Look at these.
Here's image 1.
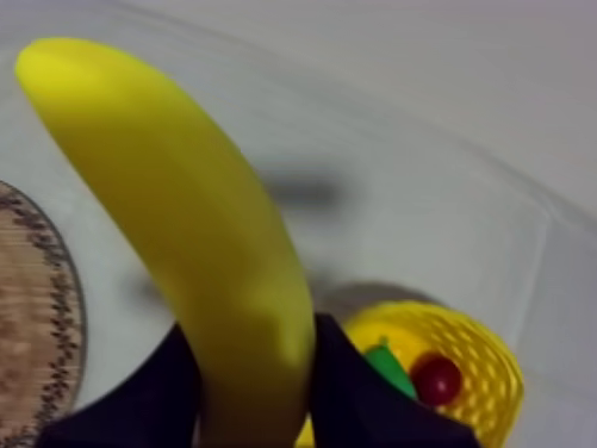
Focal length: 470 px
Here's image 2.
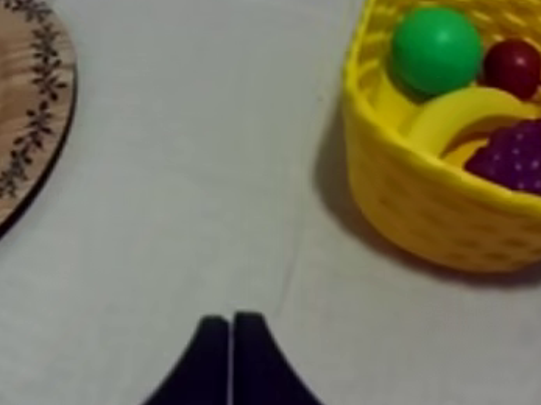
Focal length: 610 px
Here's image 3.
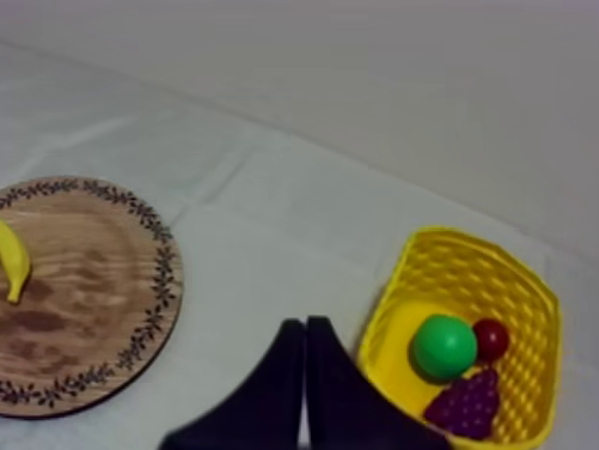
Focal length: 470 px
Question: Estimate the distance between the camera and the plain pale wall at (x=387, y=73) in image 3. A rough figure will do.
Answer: 0.59 m.

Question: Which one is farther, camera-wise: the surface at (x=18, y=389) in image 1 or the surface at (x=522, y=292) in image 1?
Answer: The surface at (x=522, y=292) in image 1.

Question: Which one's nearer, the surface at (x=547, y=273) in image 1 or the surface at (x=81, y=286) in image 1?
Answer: The surface at (x=81, y=286) in image 1.

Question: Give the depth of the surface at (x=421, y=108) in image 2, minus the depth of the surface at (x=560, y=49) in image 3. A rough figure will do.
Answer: -0.10 m.

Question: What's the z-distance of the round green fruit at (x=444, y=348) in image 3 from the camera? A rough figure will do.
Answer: 0.41 m.

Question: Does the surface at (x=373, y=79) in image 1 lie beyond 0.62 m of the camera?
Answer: No.

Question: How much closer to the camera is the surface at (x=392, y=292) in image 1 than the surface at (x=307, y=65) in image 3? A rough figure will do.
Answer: 0.19 m.

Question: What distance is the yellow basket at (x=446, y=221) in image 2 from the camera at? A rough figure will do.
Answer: 0.29 m.

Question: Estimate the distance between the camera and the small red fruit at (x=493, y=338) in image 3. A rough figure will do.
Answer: 0.43 m.

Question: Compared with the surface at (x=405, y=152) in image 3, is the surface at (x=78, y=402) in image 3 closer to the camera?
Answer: Yes.

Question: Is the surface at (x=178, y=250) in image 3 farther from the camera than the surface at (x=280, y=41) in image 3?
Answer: No.

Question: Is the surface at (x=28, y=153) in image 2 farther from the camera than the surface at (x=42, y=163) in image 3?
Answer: No.

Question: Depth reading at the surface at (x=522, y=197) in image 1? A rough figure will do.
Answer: 0.47 m.

